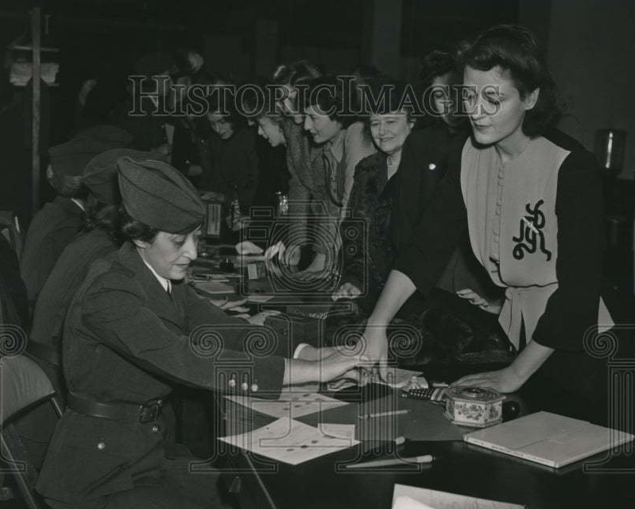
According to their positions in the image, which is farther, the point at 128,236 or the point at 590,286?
the point at 590,286

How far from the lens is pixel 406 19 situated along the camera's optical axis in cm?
471

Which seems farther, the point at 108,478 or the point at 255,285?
the point at 255,285

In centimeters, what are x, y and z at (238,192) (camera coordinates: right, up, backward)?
(-42, 33, -409)

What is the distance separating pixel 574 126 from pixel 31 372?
1.96 meters

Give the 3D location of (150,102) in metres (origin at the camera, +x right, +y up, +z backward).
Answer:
(-0.80, 0.73, -3.70)

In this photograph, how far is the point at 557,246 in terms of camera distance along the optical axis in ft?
8.64

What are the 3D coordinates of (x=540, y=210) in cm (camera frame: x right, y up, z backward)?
(76, 15, -267)

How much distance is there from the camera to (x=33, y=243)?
10.7ft

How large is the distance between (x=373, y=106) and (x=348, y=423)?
190 centimetres

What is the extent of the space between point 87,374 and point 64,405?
523 millimetres

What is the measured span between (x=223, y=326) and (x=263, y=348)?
191mm

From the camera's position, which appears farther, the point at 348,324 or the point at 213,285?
the point at 213,285

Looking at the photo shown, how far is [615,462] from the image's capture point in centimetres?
180

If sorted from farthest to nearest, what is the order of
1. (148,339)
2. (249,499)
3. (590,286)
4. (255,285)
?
(255,285)
(590,286)
(148,339)
(249,499)

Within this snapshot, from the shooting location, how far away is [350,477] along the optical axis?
5.51 feet

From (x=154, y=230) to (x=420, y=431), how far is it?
2.99ft

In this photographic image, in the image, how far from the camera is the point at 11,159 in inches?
124

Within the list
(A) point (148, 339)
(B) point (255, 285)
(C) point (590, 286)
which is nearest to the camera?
(A) point (148, 339)

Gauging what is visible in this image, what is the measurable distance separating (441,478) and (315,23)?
3.35 m

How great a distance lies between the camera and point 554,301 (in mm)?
2650

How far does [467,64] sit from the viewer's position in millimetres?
2741

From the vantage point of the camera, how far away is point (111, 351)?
2.21 m
